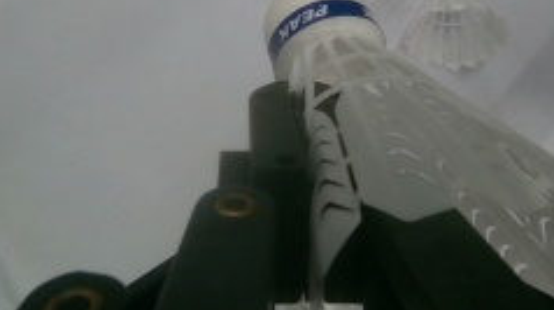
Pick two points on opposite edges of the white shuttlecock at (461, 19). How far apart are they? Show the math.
Real size: about 5.5 cm
Edge pixels: (427, 4), (504, 39)
Size in pixels = sqrt((504 - 427)^2 + (39 - 4)^2) = 85 px
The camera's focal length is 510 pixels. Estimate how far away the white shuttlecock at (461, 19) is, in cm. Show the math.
Depth = focal length * real size / size in pixels = 510 * 5.5 / 85 = 33.0 cm
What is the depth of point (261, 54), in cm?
33.0
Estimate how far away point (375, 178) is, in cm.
8.1
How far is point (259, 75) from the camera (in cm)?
32.5
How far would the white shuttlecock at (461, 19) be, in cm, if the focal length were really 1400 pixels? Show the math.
Depth = focal length * real size / size in pixels = 1400 * 5.5 / 85 = 90.6 cm
